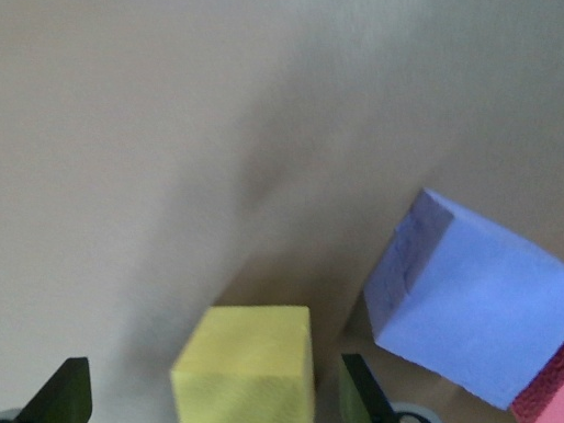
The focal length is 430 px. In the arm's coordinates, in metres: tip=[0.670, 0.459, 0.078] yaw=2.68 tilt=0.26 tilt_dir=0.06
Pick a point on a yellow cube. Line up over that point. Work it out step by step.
Yellow cube: at (247, 391)
Going straight down, the gripper lands at: (256, 276)
Offset right in the image ~ 0.008 m (as if seen from straight overhead; perspective puts the point's pixel left of the landing spot)
Offset up in the image ~ -0.026 m
Image right, in the arm's axes = (cos(yaw), sin(yaw)) = (cos(2.68), sin(2.68)) = (-0.895, 0.445)
Image up, in the arm's axes = (-sin(yaw), cos(yaw)) = (-0.445, -0.895)
Move = offset right * image right + offset up * image up = 0.008 * (-0.895, 0.445) + (-0.026) * (-0.445, -0.895) = (0.004, 0.027) m
New position = tip + move = (0.670, 0.459) + (0.004, 0.027) = (0.674, 0.486) m
Distance to move = sqrt(0.004**2 + 0.027**2) = 0.027 m
Lined up before moving (within 0.02 m)? 0.027 >= 0.02, so no
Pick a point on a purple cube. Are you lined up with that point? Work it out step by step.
Purple cube: at (483, 304)
Going straight down, the gripper lands at: (256, 276)
Offset right in the image ~ 0.100 m
Offset up in the image ~ 0.022 m (as if seen from straight overhead; perspective puts the point's pixel below the landing spot)
Image right, in the arm's axes = (cos(yaw), sin(yaw)) = (cos(2.68), sin(2.68)) = (-0.895, 0.445)
Image up, in the arm's axes = (-sin(yaw), cos(yaw)) = (-0.445, -0.895)
Move = offset right * image right + offset up * image up = 0.100 * (-0.895, 0.445) + 0.022 * (-0.445, -0.895) = (-0.099, 0.025) m
New position = tip + move = (0.670, 0.459) + (-0.099, 0.025) = (0.571, 0.484) m
Distance to move = sqrt((-0.099)**2 + 0.025**2) = 0.102 m
Lined up (within 0.02 m)? 0.102 >= 0.02, so no
